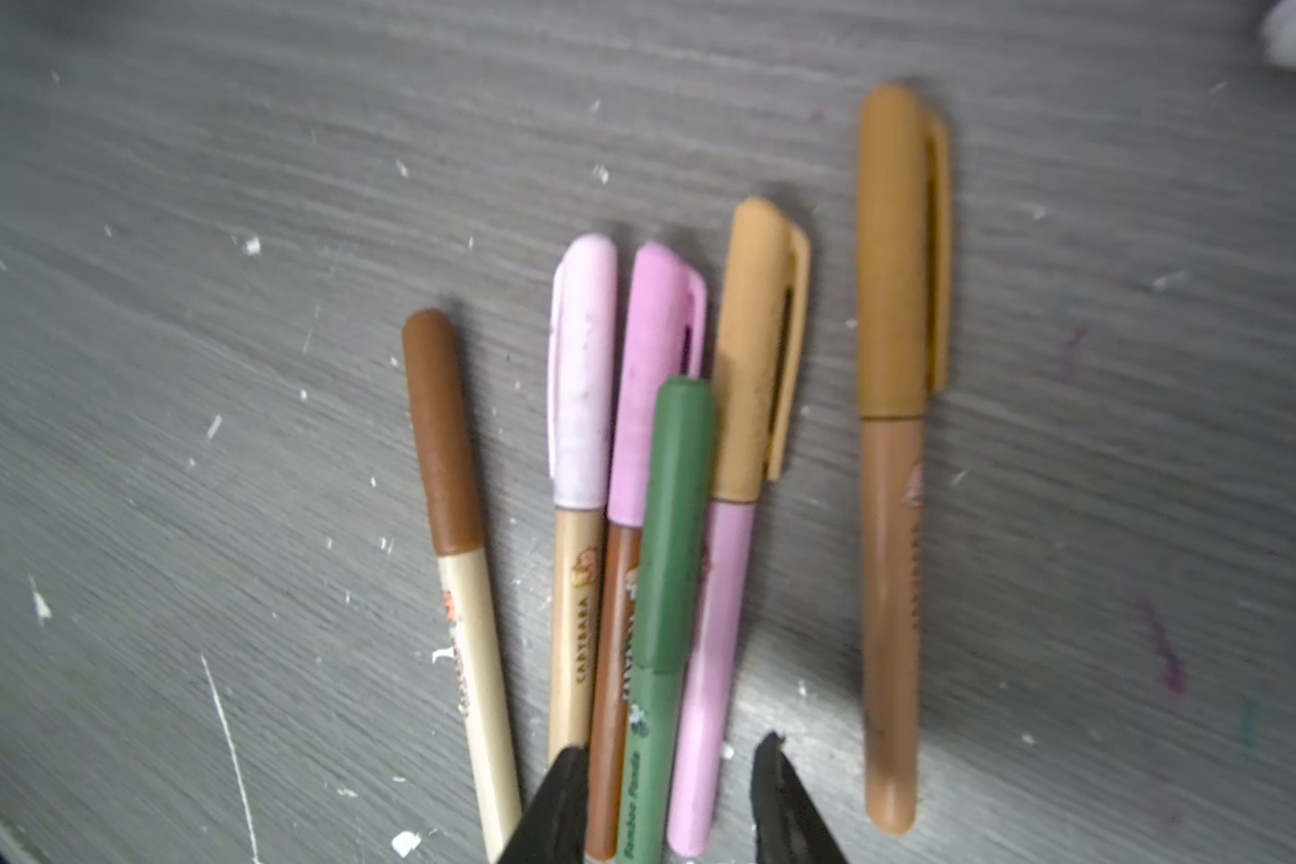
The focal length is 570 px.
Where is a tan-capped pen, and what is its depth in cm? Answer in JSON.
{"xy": [903, 195], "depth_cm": 10.6}
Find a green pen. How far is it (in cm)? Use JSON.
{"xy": [684, 415], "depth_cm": 11.1}
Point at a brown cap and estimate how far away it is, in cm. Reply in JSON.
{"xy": [431, 342], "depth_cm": 14.3}
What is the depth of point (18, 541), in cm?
23.2
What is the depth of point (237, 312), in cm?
18.1
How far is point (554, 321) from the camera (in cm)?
13.6
